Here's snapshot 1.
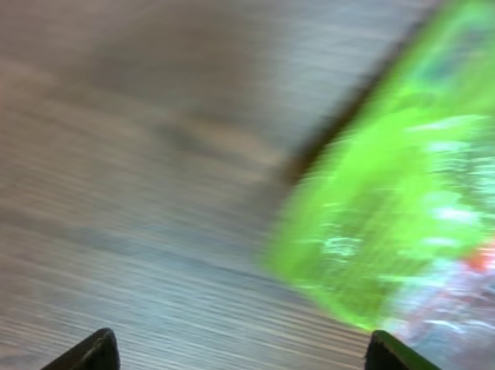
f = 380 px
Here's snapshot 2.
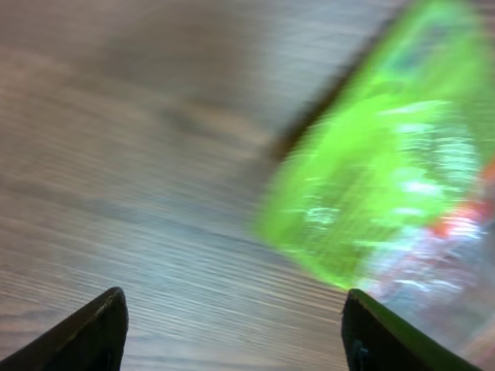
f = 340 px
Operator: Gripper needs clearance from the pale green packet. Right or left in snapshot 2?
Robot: left
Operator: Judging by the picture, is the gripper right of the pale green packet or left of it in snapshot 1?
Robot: left
